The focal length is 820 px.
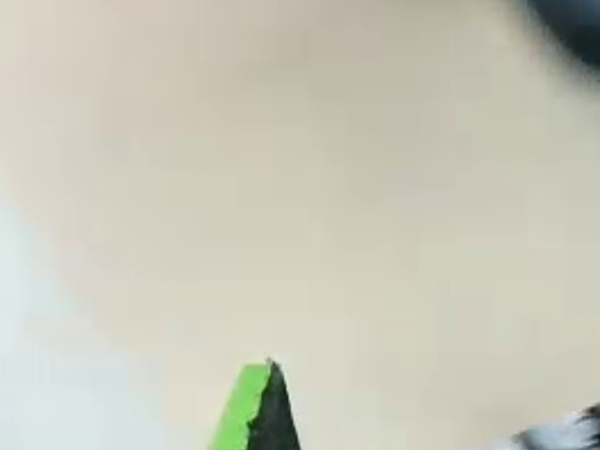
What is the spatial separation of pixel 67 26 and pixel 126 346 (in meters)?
0.281

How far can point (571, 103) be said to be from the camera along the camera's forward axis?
0.531 metres

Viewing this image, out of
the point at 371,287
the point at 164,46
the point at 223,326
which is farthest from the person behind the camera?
the point at 223,326

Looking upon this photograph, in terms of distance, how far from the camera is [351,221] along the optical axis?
60.9cm

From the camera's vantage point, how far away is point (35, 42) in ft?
1.967

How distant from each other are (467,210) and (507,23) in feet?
0.460

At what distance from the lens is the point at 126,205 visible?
0.646 metres

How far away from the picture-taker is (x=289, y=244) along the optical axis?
2.064 feet

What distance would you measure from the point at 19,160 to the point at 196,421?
10.89 inches

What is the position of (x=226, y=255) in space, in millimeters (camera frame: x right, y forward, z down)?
(-58, 646, 24)

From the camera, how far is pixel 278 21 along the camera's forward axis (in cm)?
55.1

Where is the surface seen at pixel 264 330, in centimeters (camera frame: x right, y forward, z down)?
(-3.0, 67.2, 8.6)

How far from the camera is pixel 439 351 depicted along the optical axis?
0.645 m

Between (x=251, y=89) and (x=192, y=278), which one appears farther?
(x=192, y=278)

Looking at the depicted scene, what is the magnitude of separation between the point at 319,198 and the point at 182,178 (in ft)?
0.348

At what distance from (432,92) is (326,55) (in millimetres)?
77

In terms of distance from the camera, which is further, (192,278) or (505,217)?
(192,278)

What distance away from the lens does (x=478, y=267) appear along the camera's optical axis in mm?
603

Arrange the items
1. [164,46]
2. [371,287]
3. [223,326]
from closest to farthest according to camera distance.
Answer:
1. [164,46]
2. [371,287]
3. [223,326]

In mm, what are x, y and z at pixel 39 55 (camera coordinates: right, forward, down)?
(-203, 604, -124)

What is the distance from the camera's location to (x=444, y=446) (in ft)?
2.264

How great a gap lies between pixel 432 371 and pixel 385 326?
5.7 cm

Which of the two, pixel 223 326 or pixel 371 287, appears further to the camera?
pixel 223 326
